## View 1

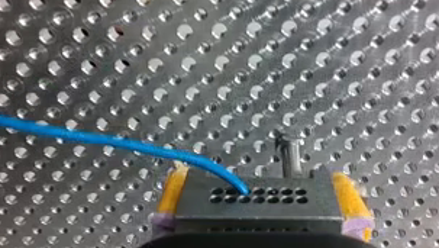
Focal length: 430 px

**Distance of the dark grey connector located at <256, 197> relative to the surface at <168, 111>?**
~16.6 cm

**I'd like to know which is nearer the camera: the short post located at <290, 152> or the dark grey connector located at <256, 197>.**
the dark grey connector

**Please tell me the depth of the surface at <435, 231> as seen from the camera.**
~30.3 cm

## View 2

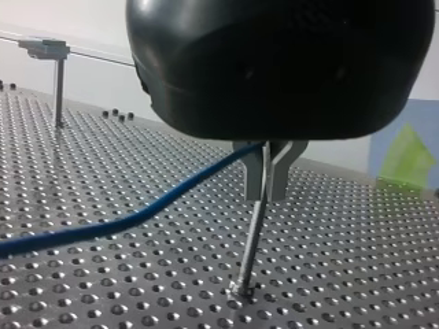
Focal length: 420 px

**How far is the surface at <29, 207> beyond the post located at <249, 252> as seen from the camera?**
~7.5 cm

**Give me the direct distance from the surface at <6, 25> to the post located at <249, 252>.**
~152.2 cm

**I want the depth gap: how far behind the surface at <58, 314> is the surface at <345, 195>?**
~28.1 cm

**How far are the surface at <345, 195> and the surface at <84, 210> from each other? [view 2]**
~31.3 cm

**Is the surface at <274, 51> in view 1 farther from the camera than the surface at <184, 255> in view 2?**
no

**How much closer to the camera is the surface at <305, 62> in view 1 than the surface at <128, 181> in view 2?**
19.1 cm

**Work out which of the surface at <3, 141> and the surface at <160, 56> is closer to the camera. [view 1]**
the surface at <160, 56>

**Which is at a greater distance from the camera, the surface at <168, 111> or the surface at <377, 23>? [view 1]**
the surface at <168, 111>

